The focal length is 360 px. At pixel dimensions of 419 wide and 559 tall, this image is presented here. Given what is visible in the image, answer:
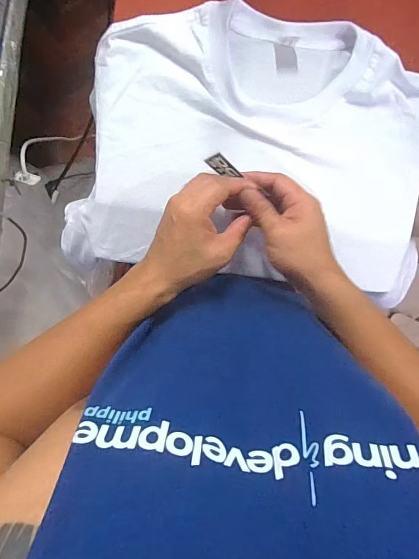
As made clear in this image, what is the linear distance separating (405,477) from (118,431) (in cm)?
15.8

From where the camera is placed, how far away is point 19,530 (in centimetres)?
18.1

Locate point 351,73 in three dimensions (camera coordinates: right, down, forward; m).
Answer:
(0.172, -0.250, 0.408)

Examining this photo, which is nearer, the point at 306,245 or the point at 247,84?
the point at 306,245

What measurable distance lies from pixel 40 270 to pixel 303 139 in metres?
0.796

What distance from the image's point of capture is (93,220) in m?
0.448

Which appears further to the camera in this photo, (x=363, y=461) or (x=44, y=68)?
(x=44, y=68)

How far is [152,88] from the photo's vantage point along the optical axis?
405mm

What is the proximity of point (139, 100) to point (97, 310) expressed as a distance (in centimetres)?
24.7

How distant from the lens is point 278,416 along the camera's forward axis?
24.2cm

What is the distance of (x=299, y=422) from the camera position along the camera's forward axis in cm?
23.7

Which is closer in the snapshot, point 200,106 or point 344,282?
point 344,282

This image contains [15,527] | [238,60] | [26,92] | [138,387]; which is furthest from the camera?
[26,92]

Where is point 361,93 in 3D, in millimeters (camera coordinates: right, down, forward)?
(186, -229, 417)

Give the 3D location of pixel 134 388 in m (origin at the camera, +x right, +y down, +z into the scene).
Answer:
(-0.050, 0.072, 0.255)

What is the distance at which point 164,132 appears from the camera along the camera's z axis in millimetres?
422

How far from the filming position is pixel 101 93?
408mm

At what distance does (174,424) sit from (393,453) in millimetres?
126

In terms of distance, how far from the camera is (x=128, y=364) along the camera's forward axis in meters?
0.285

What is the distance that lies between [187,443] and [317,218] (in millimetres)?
235

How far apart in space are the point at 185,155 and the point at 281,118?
0.126 meters

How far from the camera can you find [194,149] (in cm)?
43.1

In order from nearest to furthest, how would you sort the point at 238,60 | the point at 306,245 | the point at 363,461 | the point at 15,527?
the point at 15,527, the point at 363,461, the point at 306,245, the point at 238,60
